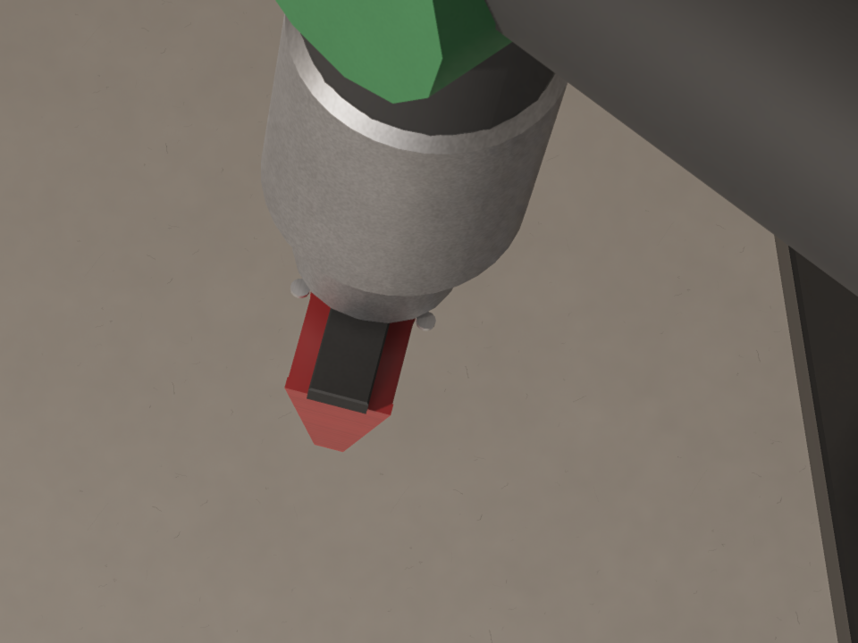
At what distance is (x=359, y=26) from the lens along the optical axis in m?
0.595

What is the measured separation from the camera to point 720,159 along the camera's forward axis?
52.4cm

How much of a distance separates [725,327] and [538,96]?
5.226 ft

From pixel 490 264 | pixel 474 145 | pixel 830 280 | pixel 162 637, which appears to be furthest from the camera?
pixel 162 637

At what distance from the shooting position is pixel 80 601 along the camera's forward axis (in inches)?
83.07

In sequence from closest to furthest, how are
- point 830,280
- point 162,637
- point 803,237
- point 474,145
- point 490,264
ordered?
1. point 803,237
2. point 474,145
3. point 490,264
4. point 830,280
5. point 162,637

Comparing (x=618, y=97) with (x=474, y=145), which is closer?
(x=618, y=97)

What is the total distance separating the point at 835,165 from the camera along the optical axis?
50.0 centimetres

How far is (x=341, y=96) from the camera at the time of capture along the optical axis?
0.651 metres

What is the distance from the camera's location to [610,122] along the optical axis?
2334 mm

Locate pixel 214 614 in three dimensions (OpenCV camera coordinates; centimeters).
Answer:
(-15.1, 20.6, 210.5)

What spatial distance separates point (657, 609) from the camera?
2.110 m

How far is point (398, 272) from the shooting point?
0.700 m

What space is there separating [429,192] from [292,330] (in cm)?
156.8

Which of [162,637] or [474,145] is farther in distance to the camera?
[162,637]

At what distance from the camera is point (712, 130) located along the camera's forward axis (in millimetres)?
523

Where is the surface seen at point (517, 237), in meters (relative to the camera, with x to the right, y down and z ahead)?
(0.067, -0.063, 2.276)

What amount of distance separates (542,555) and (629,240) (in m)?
0.279

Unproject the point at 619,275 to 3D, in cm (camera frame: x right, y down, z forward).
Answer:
(14.4, -3.5, 225.9)

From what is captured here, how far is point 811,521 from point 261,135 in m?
0.526

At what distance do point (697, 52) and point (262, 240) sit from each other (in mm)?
1760

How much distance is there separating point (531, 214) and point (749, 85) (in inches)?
69.88
